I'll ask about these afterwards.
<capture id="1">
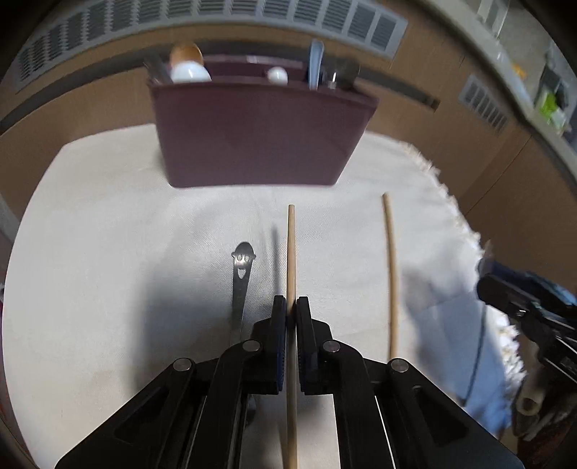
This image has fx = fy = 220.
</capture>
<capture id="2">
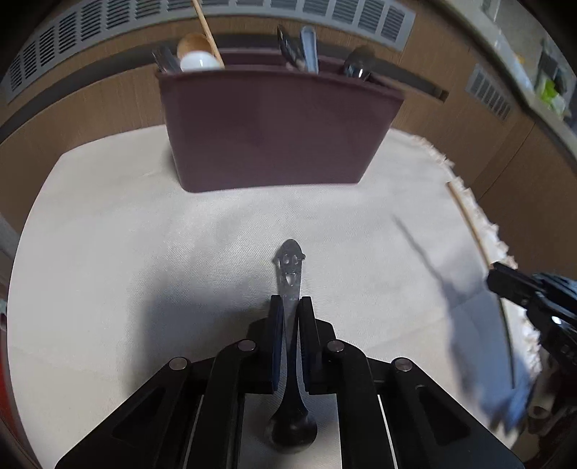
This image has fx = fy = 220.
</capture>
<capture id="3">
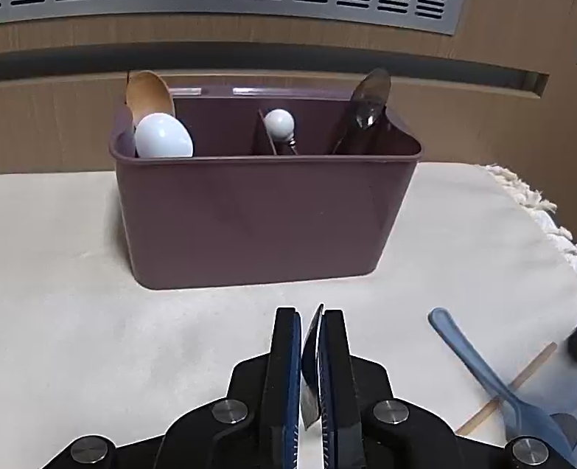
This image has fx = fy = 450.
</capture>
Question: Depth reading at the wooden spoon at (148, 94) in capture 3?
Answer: 26.8 cm

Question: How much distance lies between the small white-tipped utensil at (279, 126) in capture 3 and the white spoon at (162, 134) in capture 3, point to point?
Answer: 7.7 cm

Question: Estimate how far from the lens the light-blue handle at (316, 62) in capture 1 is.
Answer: 16.6 cm

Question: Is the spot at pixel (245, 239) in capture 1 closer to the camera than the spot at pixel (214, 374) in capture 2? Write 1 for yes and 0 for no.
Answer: 0

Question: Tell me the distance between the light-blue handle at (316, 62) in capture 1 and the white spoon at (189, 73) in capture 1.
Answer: 12.2 cm

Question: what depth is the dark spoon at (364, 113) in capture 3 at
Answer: 30.5 cm

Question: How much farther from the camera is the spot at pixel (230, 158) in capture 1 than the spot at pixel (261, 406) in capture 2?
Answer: 7.5 cm

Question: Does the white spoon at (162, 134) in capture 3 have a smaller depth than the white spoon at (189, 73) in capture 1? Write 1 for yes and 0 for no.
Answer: 0

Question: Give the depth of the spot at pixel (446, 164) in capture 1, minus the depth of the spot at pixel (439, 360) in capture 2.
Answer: 31.7 cm

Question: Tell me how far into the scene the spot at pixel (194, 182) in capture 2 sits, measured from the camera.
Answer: 16.6 cm

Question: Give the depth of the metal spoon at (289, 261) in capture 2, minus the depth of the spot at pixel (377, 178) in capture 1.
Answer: -10.9 cm

